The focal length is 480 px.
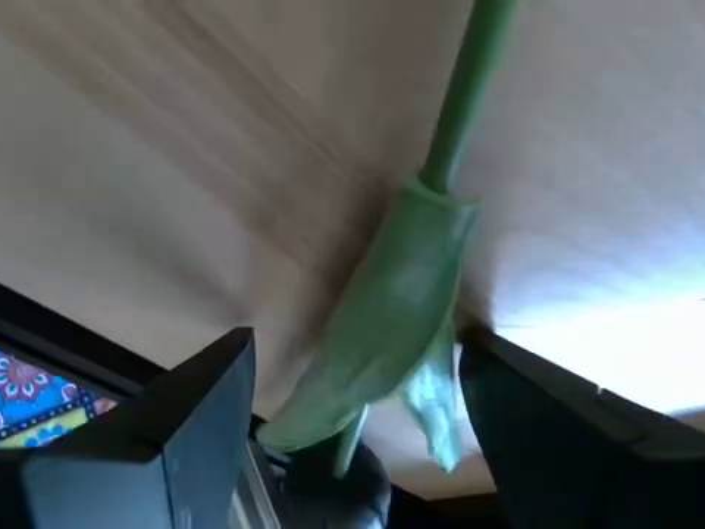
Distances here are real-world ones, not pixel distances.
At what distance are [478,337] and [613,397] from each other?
1.26 inches

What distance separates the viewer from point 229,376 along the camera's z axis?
0.245 feet

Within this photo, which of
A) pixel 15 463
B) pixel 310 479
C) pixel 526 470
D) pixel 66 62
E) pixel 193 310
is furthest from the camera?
pixel 310 479

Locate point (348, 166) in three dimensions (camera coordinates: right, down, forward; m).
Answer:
(-0.001, -0.016, 0.077)

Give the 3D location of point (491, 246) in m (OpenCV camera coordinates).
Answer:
(0.025, -0.003, 0.089)

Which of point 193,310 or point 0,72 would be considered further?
point 193,310

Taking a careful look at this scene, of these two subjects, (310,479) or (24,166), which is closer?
(24,166)

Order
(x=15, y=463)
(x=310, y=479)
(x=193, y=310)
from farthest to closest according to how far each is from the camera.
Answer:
(x=310, y=479), (x=193, y=310), (x=15, y=463)

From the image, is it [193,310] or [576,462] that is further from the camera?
[193,310]

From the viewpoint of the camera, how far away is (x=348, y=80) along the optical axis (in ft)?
0.214

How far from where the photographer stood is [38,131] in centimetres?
7.3

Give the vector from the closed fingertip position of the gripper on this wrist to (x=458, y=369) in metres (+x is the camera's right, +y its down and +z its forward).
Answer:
(0.023, 0.007, 0.006)

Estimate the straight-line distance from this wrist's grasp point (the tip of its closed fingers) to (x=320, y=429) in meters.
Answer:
0.024

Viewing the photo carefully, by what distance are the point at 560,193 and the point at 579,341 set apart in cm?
4.6

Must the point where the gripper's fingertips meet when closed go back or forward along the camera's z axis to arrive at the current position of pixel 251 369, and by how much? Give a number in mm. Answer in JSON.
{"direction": "back", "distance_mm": 23}

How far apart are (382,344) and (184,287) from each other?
0.045 meters

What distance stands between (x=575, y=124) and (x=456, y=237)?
0.96 inches

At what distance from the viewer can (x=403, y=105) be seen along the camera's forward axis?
0.224 feet

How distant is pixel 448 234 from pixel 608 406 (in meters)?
0.034

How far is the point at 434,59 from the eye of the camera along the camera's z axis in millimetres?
63

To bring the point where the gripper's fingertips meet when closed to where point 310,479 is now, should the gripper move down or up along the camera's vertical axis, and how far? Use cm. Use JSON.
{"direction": "down", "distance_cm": 4.1}

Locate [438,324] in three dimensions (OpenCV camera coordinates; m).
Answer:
(0.016, 0.011, 0.093)

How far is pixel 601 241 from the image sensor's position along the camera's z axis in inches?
3.40

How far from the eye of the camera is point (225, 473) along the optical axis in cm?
7.4

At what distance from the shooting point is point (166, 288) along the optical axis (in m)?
0.104

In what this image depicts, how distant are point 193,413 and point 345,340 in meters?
0.040

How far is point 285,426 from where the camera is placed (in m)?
0.117
